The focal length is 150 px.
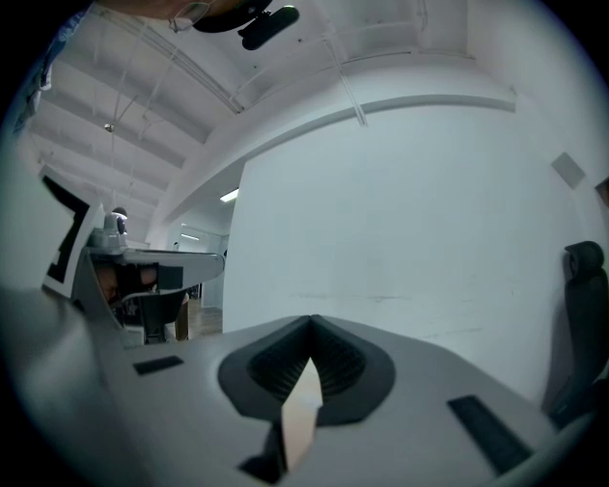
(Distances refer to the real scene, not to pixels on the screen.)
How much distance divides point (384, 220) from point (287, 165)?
0.726 meters

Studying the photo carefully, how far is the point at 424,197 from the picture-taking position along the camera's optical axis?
490mm

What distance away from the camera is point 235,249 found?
3.187ft

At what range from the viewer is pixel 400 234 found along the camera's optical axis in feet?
1.691

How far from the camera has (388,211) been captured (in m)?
0.555

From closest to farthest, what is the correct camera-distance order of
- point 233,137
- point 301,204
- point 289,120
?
point 301,204, point 289,120, point 233,137

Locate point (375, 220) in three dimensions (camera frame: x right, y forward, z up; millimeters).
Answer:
(302, 575, 98)

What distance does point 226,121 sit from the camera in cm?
199.6

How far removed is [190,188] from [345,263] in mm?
2484

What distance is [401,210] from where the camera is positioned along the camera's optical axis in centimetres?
52.8

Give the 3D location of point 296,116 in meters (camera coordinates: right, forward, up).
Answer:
(-0.069, 0.972, 1.046)

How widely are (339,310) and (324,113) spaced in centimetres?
121.1

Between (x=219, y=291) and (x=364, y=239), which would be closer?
(x=364, y=239)

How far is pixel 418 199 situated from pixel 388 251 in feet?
0.859

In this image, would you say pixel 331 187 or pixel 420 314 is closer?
pixel 420 314

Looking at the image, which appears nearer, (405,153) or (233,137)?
(405,153)

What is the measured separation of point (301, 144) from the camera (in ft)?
2.993

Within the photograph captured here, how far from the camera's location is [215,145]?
1864 millimetres

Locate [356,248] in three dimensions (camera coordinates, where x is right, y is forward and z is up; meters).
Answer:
(0.219, 0.590, -0.020)

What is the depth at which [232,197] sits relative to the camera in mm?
3327

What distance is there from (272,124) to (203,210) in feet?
14.679

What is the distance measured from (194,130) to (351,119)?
3.176m

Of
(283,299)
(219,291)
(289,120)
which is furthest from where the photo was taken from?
(219,291)
